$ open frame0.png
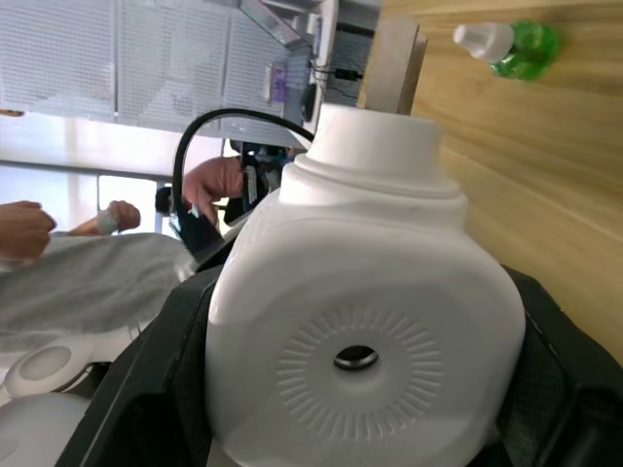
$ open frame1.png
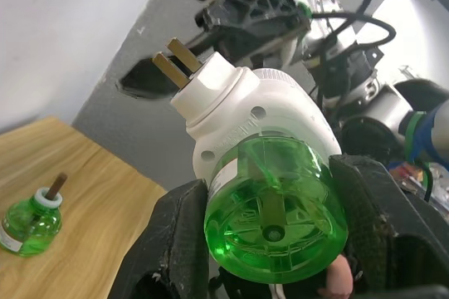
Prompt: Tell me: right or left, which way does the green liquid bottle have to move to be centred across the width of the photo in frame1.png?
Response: Right.

